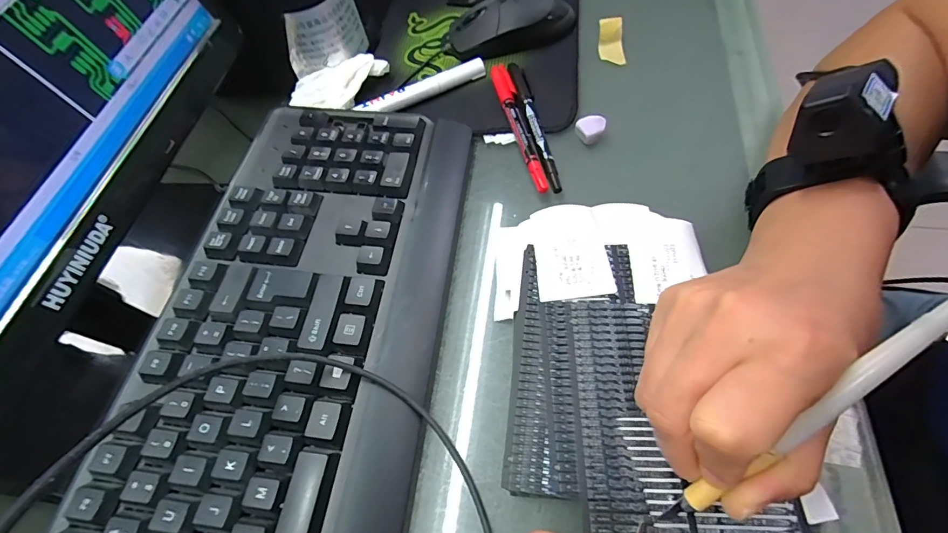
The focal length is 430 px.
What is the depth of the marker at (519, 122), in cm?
33.5
